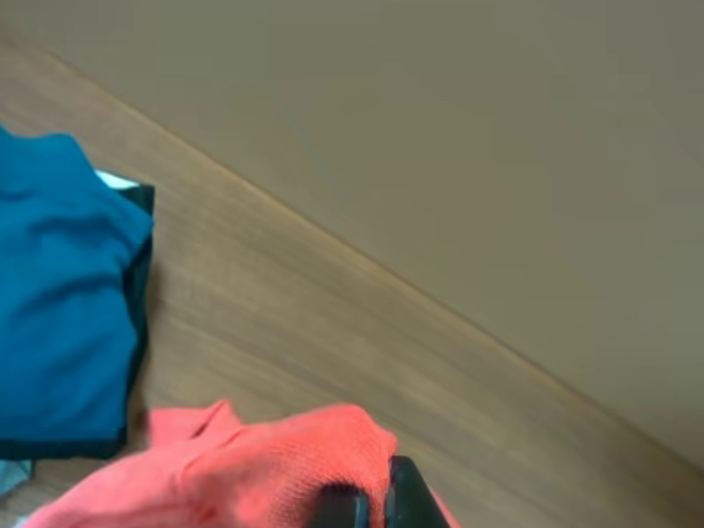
How far off is the surface at 281,138 from whoever took this picture in m? Tell me briefly.
=> Measured from the camera, the surface at 281,138 is 0.711 metres away.
What's the distance from my viewpoint to the surface at 461,50 in m? Tell me briefly.
=> Along the camera's viewing axis, the surface at 461,50 is 0.567 metres out.
The surface at 381,380 to the surface at 461,50, how far in m? Tell me briefly.
=> Between the surface at 381,380 and the surface at 461,50, the distance is 0.385 metres.
